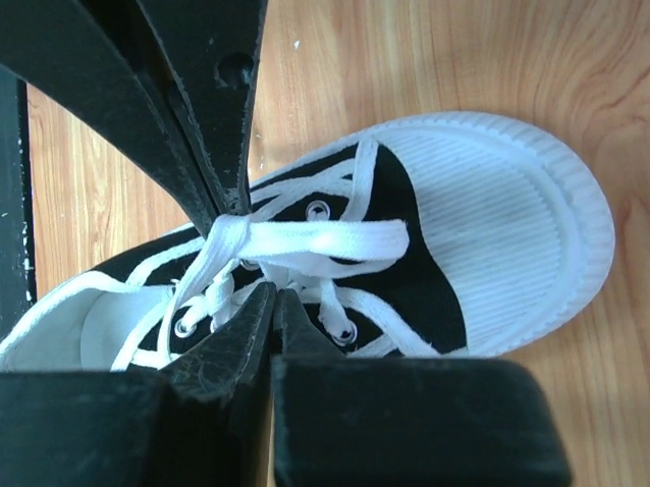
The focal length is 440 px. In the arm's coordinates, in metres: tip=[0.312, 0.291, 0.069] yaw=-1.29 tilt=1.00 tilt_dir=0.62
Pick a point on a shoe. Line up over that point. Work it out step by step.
Shoe: at (432, 228)
Going straight down, the gripper lands at: (339, 285)
Offset right in the image ≈ 0.050 m
Offset up in the image ≈ 0.022 m
Image right, in the arm's axes = (cos(yaw), sin(yaw)) = (cos(-1.29), sin(-1.29)) = (0.277, -0.961)
Image up, in the arm's axes = (-sin(yaw), cos(yaw)) = (0.961, 0.277)
Move = offset right · image right + offset up · image up = 0.050 · (0.277, -0.961) + 0.022 · (0.961, 0.277) = (0.035, -0.042) m
Target = tip + move = (0.312, 0.291) + (0.035, -0.042) = (0.347, 0.249) m
Length of the move = √(0.035² + (-0.042)²) = 0.055 m
Lined up to begin with (within 0.02 m)? 0.055 ≥ 0.02, so no
